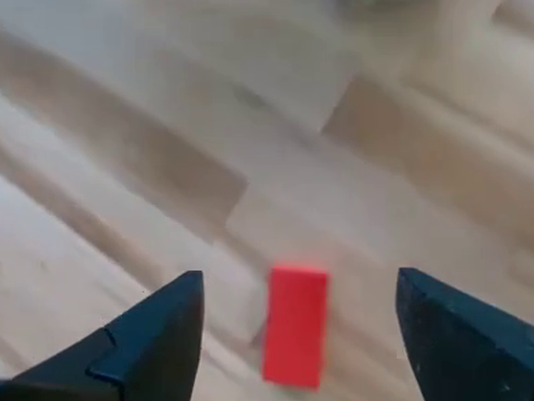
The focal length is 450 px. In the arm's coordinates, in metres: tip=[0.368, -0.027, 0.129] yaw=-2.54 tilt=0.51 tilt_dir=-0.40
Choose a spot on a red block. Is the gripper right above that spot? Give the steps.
Red block: at (298, 283)
Spot straight below the gripper: (355, 259)
Gap right in the image: about -0.027 m
Gap up in the image: about -0.012 m
Image right, in the arm's axes = (cos(yaw), sin(yaw)) = (cos(-2.54), sin(-2.54)) = (-0.824, -0.566)
Image up, in the arm's axes = (-sin(yaw), cos(yaw)) = (0.566, -0.824)
Move = gap right * image right + gap up * image up = -0.027 * (-0.824, -0.566) + (-0.012) * (0.566, -0.824) = (0.015, 0.025) m
Goal = tip + move = (0.368, -0.027) + (0.015, 0.025) = (0.383, -0.002) m
Length of the move = sqrt(0.015^2 + 0.025^2) = 0.029 m
Lined up (within 0.02 m)? 0.029 >= 0.02, so no
